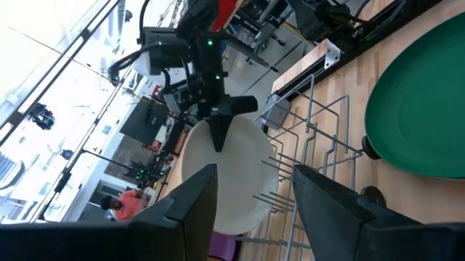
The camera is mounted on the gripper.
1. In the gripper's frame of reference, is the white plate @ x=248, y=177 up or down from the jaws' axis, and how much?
Down: 19.5 cm
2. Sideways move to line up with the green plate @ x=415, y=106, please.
Right: 27.5 cm
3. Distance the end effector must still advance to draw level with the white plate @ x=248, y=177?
32.4 cm
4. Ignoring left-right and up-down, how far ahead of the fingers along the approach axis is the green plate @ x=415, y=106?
26.5 cm
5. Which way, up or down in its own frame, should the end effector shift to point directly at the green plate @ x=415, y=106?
Down
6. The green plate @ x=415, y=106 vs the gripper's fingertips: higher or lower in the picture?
Higher
